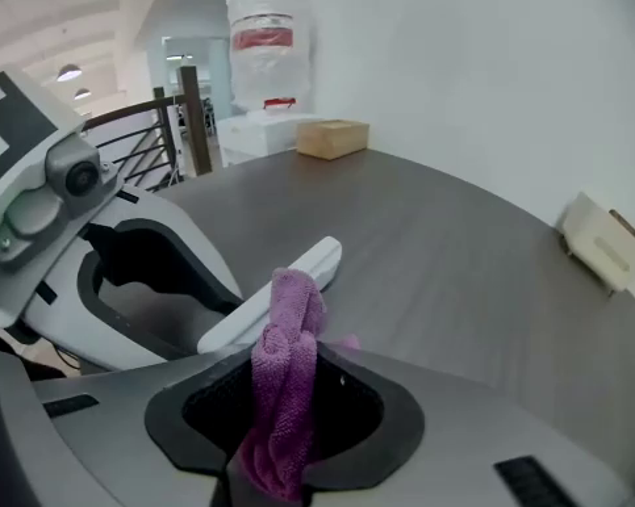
Which of the purple cloth at pixel x=287, y=372 or the remote at pixel x=317, y=260 is the shorter distance from the camera?
Answer:
The purple cloth is closer to the camera.
Q: distance between the purple cloth at pixel x=287, y=372 and the point at x=335, y=226?
Answer:
That's roughly 0.206 metres.
which one closer to camera, the point at x=335, y=226 or the point at x=200, y=237?
Answer:
The point at x=200, y=237 is closer to the camera.
Which of the point at x=410, y=277 and the point at x=199, y=112 is the camera farther from?
Answer:
The point at x=199, y=112 is the farther one.
From the camera's viewpoint, is the point at x=205, y=163 closer in than the point at x=245, y=357? Reply YES or NO.
Answer:
NO
depth from camera for the point at x=217, y=79
Answer:
I'd estimate 2.808 metres.
Give an estimate of the distance between the point at x=217, y=79 and the remote at pixel x=317, y=260.
Answer:
~4.775 metres
